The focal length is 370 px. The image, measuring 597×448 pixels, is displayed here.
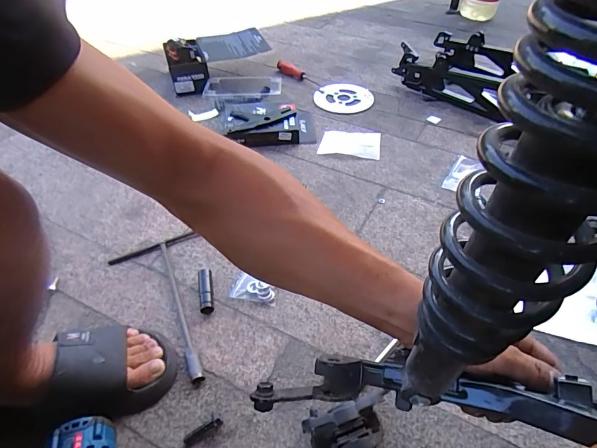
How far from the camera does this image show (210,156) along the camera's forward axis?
0.934 ft

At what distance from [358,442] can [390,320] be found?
0.211 metres

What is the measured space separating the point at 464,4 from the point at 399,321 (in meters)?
1.732

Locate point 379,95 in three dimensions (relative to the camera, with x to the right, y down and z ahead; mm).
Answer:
(240, -382, 1085)

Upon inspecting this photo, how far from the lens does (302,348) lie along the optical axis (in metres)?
0.558

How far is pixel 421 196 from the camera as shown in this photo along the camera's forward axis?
77.7 cm

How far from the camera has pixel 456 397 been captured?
264 millimetres

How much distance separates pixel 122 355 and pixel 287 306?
0.233 metres

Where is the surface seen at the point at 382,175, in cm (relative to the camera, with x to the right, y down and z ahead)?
(19.1, -11.1, 82.9)

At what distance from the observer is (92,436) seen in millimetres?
440

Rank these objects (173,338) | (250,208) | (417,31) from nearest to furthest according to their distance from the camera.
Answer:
(250,208) < (173,338) < (417,31)

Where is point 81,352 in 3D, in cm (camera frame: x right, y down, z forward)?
(-27.0, 16.2, 49.8)

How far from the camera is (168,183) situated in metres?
0.281

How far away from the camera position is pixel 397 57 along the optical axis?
1.235 metres

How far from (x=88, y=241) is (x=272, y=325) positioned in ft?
1.271

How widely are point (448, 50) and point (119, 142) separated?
1202 millimetres

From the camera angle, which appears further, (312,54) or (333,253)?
(312,54)

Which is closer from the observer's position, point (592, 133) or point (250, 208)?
point (592, 133)

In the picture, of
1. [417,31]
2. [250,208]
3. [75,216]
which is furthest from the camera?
[417,31]

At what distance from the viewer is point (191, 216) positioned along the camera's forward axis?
0.301m

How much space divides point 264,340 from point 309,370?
0.083 metres

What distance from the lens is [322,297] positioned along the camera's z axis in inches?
12.04

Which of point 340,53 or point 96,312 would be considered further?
point 340,53
